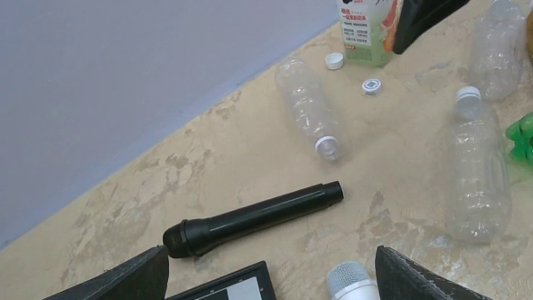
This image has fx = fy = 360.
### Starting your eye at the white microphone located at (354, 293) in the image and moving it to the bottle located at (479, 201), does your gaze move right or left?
right

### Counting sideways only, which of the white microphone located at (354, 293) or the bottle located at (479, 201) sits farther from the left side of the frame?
the bottle

